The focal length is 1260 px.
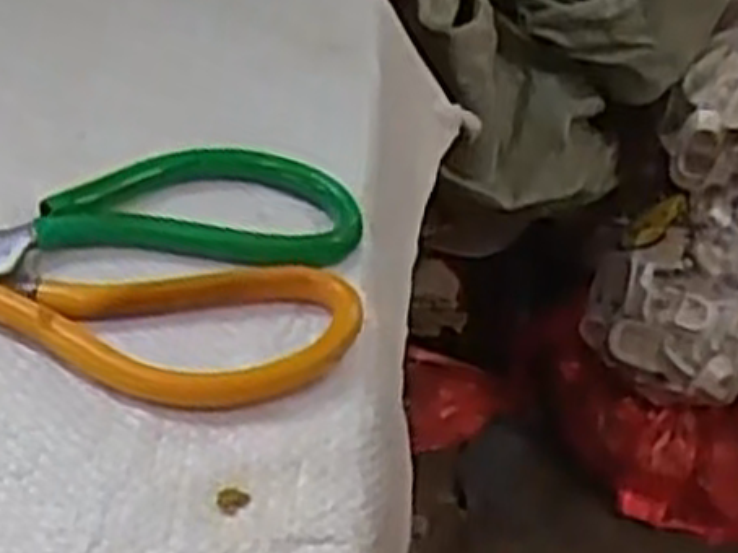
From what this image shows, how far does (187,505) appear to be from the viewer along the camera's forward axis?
33.1cm

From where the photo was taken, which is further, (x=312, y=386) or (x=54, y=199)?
(x=54, y=199)

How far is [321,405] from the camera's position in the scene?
0.357m

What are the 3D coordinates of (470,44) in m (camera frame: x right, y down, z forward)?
(0.082, -0.188, 1.014)

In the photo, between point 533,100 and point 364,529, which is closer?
point 364,529

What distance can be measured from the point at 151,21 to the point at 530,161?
69.7cm

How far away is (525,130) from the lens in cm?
114.2

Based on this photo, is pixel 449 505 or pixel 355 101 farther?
pixel 449 505

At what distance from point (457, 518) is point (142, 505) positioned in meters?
0.893

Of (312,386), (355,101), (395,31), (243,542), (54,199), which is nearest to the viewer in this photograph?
(243,542)

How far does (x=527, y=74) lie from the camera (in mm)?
1144

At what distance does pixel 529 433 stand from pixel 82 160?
0.937 metres

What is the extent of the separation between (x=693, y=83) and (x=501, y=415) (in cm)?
38.7

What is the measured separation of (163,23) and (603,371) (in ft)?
2.838

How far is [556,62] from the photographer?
3.732ft

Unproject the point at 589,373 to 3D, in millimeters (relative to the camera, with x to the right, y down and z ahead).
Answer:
(222, 98, 1262)

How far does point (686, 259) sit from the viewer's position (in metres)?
1.159

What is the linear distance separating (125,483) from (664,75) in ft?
2.979

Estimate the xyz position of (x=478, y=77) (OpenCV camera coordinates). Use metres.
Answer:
(0.092, -0.167, 1.046)

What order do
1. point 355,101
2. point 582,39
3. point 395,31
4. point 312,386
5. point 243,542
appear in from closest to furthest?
point 243,542, point 312,386, point 355,101, point 395,31, point 582,39

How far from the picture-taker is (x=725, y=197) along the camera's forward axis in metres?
1.181

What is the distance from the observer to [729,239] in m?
1.158

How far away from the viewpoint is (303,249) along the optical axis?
39.6 cm
